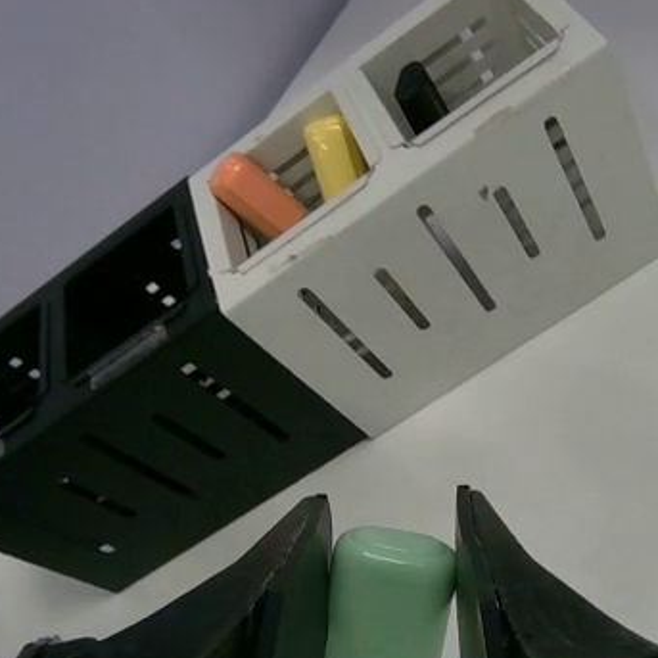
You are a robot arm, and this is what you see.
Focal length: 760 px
the white box span across	18.6 cm
distance from the white box at (x=384, y=313) to the black container at (x=112, y=421)	13.6 cm
